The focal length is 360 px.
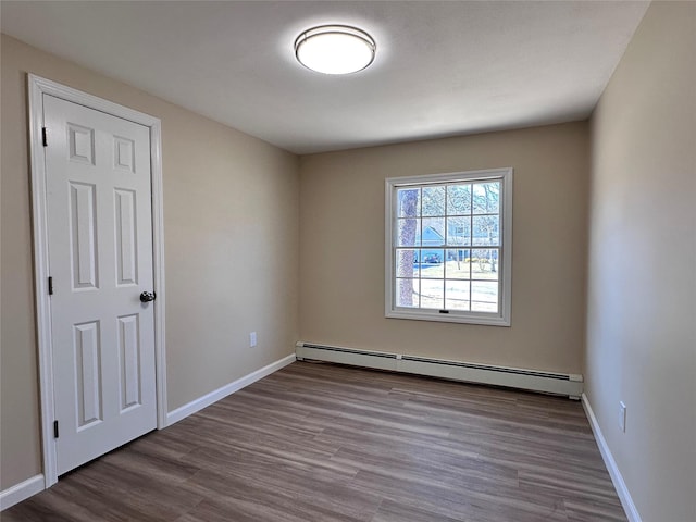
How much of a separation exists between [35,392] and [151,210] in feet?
4.19

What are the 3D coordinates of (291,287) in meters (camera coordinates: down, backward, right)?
(0.31, -4.25, -0.65)

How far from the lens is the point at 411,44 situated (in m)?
1.92

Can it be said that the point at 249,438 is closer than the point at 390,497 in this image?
No

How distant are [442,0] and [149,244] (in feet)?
7.60

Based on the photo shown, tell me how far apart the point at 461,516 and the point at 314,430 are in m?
1.19

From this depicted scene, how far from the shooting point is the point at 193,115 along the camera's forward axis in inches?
114

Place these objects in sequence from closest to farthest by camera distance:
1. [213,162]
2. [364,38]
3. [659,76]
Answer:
[659,76]
[364,38]
[213,162]

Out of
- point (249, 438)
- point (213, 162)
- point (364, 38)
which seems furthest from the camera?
point (213, 162)

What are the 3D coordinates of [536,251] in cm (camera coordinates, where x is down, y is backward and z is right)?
(-8, -333, 173)

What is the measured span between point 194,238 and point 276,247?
1.12 m

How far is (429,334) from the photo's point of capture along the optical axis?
3760 mm

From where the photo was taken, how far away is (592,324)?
9.19 ft

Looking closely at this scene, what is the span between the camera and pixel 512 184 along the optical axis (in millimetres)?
3389

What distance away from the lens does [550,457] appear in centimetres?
230

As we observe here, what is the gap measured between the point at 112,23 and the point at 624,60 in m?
2.65

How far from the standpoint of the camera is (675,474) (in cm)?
131

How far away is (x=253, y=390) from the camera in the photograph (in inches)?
135

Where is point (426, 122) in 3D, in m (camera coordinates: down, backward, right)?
(-1.20, -3.15, 0.68)

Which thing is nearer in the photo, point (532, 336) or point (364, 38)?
point (364, 38)

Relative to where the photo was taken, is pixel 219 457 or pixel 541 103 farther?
pixel 541 103

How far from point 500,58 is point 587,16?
0.45 meters

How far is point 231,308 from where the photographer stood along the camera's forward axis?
334 cm
